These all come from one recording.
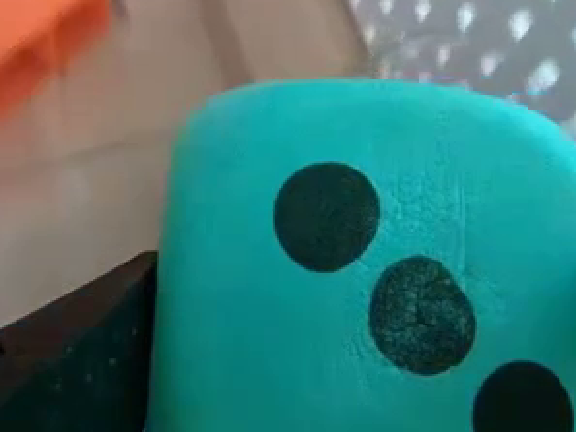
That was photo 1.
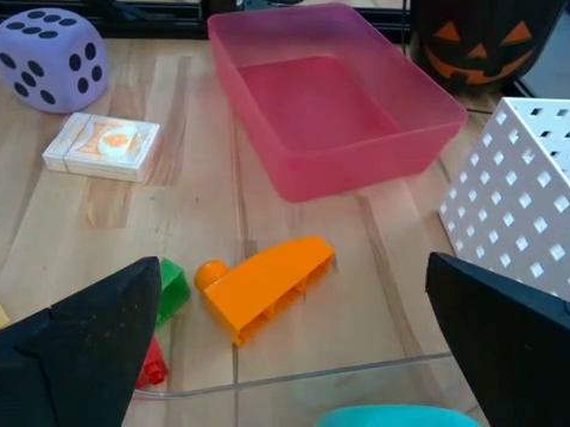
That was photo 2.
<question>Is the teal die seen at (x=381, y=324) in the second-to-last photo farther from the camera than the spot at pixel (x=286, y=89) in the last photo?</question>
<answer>No</answer>
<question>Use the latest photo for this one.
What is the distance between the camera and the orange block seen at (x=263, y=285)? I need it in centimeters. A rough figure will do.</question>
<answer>27 cm</answer>
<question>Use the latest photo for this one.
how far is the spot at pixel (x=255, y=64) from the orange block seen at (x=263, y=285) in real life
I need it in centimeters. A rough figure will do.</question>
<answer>34 cm</answer>
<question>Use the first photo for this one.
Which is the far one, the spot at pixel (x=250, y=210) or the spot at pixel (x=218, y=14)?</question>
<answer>The spot at pixel (x=218, y=14)</answer>
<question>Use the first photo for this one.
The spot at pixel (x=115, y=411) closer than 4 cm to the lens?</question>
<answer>No</answer>
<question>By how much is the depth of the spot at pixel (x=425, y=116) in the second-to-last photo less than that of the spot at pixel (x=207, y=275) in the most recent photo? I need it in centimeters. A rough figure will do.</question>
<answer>17 cm</answer>
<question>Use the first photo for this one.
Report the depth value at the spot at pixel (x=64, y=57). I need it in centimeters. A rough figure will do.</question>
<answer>25 cm</answer>
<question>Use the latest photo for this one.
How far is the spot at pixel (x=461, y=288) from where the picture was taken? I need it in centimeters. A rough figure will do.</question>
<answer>9 cm</answer>
